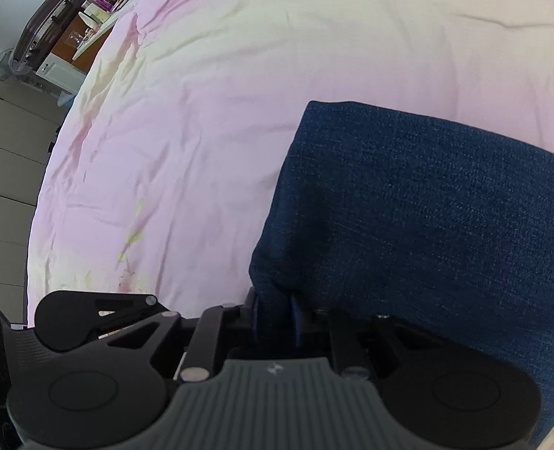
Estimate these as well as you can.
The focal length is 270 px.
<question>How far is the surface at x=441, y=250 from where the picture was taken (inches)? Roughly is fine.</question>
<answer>4 inches</answer>
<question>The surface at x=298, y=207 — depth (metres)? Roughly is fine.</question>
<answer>0.14 metres</answer>
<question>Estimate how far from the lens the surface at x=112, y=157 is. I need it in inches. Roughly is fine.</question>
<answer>14 inches</answer>
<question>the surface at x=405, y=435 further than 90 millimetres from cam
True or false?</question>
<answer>false</answer>
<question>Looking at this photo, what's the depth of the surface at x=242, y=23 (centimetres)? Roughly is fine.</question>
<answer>29 centimetres</answer>
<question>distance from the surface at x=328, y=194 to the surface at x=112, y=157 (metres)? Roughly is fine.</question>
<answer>0.37 metres</answer>
